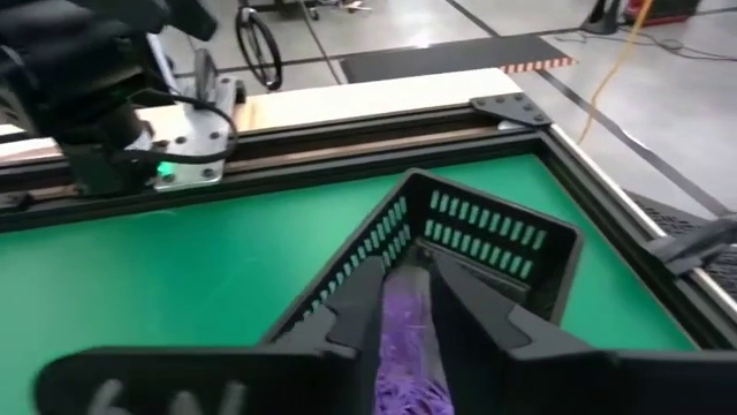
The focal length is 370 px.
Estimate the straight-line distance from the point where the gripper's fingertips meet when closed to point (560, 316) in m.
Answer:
0.10

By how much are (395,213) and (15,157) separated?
0.37 m

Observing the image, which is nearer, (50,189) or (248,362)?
(248,362)

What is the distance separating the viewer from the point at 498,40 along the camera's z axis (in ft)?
9.27

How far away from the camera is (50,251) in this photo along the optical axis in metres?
0.28

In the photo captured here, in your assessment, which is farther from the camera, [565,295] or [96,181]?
[96,181]

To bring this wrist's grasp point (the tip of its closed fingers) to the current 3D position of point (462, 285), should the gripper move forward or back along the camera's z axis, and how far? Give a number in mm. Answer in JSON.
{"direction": "back", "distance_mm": 24}

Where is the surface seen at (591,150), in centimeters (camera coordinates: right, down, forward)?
(111.4, -29.5, 187.9)

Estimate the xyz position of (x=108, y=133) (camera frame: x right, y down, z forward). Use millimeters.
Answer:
(-191, -55, 271)

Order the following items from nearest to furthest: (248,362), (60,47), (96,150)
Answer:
(248,362) < (60,47) < (96,150)

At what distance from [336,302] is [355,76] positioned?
8.243 feet

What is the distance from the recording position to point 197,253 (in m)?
0.28

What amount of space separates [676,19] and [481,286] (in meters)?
4.30

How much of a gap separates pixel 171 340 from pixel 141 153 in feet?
0.48

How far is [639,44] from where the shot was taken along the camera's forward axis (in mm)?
2840

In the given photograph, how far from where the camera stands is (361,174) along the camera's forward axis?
0.33 meters

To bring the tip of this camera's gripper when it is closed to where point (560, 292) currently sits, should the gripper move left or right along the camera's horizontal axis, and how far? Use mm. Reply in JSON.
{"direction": "right", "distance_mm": 80}

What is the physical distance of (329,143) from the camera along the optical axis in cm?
35.7

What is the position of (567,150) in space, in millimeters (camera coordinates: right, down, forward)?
(169, -50, 320)

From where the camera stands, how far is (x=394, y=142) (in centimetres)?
36.1

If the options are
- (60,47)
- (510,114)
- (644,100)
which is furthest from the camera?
(644,100)

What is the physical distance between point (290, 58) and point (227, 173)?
2577mm

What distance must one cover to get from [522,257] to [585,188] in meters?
0.10

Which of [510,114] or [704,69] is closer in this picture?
[510,114]

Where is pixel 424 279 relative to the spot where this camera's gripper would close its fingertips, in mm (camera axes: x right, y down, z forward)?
(25, 28, 141)

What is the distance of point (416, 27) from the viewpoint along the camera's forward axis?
9.926 feet

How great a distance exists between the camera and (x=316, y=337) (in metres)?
0.06
